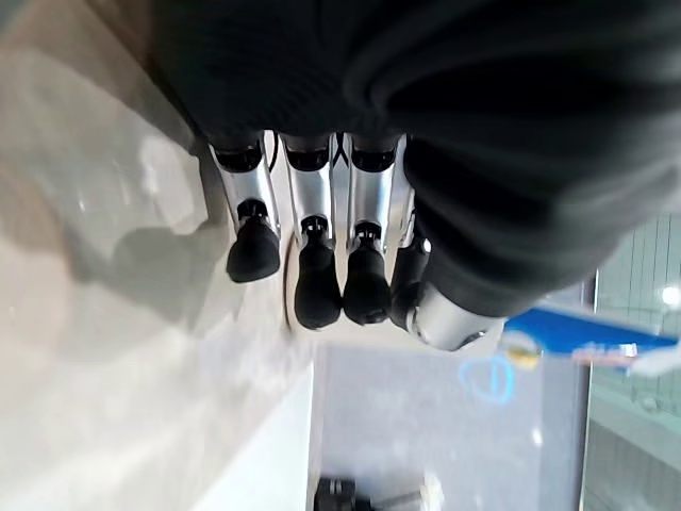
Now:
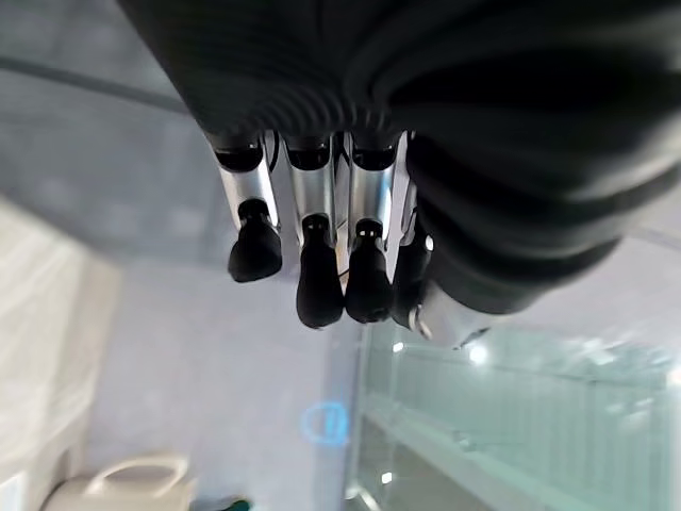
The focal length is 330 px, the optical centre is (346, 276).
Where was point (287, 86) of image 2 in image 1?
on the gripper
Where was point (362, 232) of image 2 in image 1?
moved
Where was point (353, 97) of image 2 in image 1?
on the gripper
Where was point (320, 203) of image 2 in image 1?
moved
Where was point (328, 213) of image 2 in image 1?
moved
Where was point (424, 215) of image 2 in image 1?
on the gripper
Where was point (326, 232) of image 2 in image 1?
moved
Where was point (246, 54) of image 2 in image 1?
on the gripper
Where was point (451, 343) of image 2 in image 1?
on the gripper
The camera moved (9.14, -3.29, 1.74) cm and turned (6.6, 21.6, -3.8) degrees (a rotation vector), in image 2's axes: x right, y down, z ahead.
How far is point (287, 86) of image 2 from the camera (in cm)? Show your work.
Match in image 1: it moves with the camera, so can't triangulate
Depth by eye ~ 6.4 cm
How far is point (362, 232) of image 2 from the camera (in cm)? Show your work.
Match in image 1: it moved, so can't triangulate
Depth by eye ~ 13.5 cm
